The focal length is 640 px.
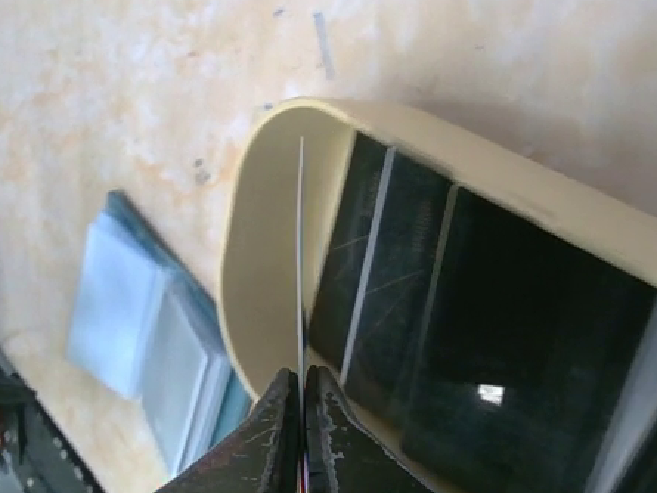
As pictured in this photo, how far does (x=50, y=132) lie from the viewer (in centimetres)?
44.8

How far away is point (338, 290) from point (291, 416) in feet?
0.35

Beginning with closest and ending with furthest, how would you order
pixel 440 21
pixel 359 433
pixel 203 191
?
pixel 359 433
pixel 440 21
pixel 203 191

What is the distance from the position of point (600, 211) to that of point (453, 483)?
96 mm

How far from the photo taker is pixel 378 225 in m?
0.20

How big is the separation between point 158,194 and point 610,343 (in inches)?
9.86

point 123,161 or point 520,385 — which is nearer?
point 520,385

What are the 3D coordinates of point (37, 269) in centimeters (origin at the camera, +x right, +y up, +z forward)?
(-23.6, -1.9, 51.5)

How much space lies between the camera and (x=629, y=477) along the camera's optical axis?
0.15m

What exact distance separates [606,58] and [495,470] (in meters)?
0.11

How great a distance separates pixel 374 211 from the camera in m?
0.20

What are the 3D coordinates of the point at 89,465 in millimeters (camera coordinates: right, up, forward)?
(-187, -172, 485)

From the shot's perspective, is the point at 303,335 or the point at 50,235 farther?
the point at 50,235

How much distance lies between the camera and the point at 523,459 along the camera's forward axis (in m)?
0.17

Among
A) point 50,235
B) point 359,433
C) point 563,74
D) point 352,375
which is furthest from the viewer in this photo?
point 50,235

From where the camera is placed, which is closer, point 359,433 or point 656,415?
point 359,433

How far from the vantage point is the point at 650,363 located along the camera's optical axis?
14.4 centimetres

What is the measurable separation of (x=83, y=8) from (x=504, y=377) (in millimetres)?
333

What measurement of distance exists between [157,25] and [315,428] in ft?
0.88

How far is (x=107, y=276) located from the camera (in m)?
0.36

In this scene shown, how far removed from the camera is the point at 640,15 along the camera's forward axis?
150mm

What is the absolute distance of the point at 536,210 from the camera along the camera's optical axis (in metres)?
0.13

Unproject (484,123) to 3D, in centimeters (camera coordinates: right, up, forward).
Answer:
(4.4, 3.5, 18.5)
